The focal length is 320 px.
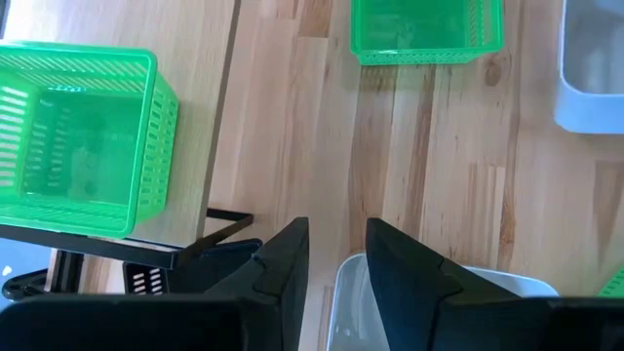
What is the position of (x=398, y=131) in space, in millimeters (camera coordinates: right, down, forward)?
(99, -56, 374)

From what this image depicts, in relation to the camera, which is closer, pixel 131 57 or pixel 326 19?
pixel 131 57

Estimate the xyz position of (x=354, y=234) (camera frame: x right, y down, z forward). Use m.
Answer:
(0.047, 0.065, 0.369)

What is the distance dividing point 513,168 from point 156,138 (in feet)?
1.196

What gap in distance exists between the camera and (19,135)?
0.245m

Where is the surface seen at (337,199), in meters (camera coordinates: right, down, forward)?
(0.028, 0.025, 0.375)

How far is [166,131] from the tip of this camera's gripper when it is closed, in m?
0.169

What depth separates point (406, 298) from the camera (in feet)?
0.239

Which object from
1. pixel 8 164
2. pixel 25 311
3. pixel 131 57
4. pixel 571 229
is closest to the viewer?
pixel 25 311

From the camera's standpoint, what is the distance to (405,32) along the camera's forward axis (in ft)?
1.250

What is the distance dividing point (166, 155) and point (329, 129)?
0.668ft

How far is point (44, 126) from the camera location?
25.0 centimetres

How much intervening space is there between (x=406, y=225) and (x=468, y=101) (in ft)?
0.535

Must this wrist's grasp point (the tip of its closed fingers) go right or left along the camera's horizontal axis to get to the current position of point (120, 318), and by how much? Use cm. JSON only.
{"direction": "left", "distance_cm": 3.1}

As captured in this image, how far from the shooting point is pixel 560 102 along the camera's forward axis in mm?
327

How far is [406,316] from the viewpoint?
7.3 centimetres

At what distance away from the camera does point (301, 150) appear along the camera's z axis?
0.383m

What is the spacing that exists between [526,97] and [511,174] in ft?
0.298

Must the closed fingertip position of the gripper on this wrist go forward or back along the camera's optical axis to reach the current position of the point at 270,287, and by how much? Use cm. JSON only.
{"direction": "back", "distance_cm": 4.9}

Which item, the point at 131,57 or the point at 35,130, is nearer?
the point at 131,57

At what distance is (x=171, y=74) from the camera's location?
9.68 inches

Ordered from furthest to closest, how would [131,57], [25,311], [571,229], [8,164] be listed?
[571,229]
[8,164]
[131,57]
[25,311]

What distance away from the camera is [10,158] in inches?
9.53

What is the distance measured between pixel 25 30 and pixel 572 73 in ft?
1.786

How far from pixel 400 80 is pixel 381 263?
0.334m

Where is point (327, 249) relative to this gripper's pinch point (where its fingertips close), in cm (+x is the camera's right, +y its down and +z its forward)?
(0.5, 6.4, 26.2)

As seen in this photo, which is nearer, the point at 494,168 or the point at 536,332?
the point at 536,332
